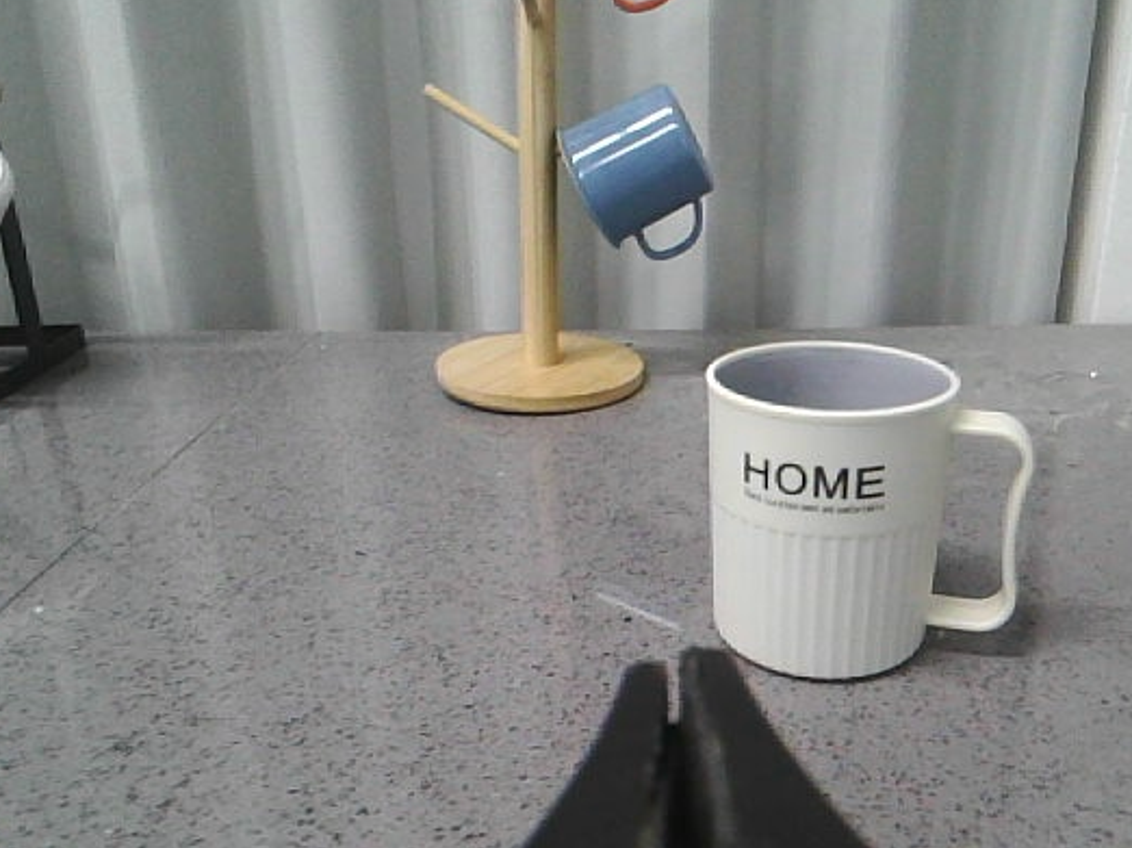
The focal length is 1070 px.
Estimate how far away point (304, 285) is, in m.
0.787
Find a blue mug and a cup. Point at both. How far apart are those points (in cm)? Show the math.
Blue mug: pixel (636, 163), depth ≈ 57.7 cm
Cup: pixel (833, 434), depth ≈ 32.0 cm
Offset across the image ≈ 16.2 cm
Depth offset = 57.7 - 32.0 = 25.7 cm
Distance = √(offset across the image² + depth offset²) = √(16.2² + 25.7²) = 30.4 cm
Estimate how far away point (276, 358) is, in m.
0.707
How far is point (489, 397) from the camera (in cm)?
60.6
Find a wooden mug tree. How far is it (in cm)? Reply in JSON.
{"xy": [545, 369], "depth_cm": 64.3}
